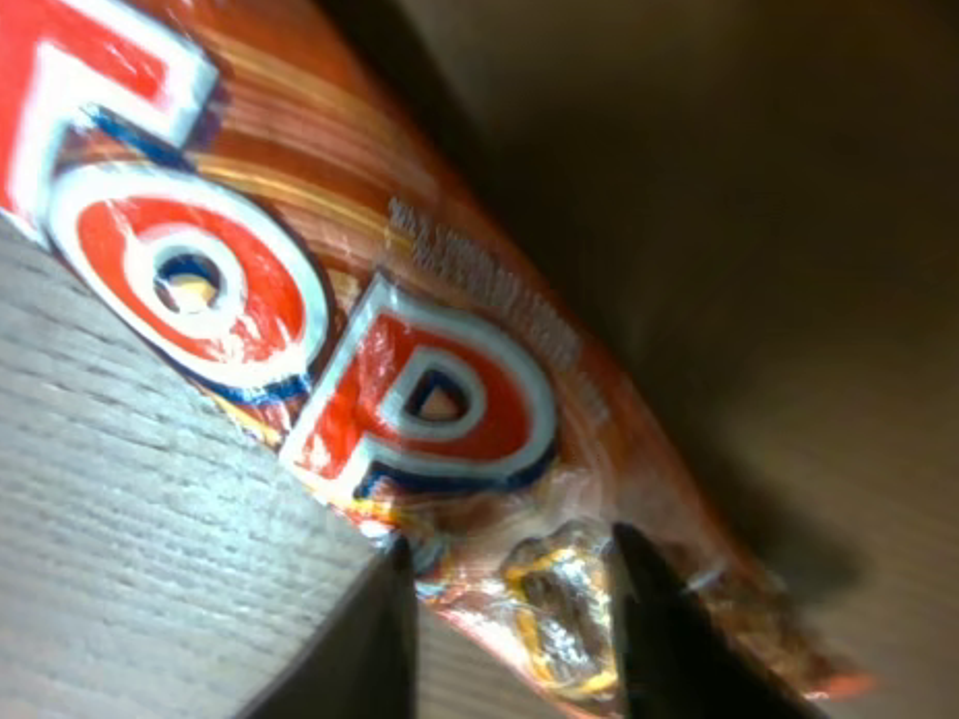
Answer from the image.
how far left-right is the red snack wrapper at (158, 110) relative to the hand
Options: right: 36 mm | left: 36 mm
left: 36 mm
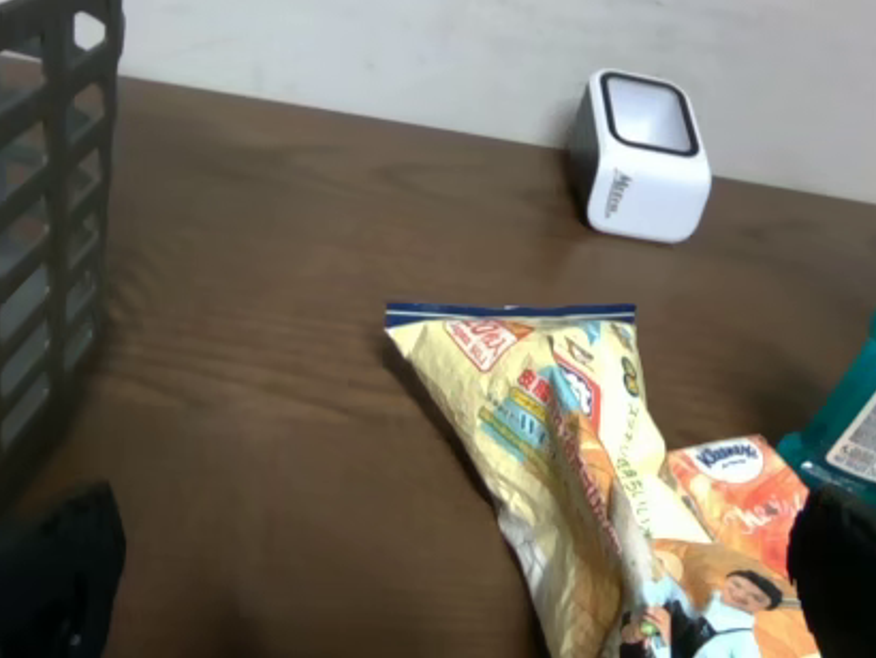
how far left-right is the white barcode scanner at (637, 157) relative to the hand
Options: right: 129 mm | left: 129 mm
right: 129 mm
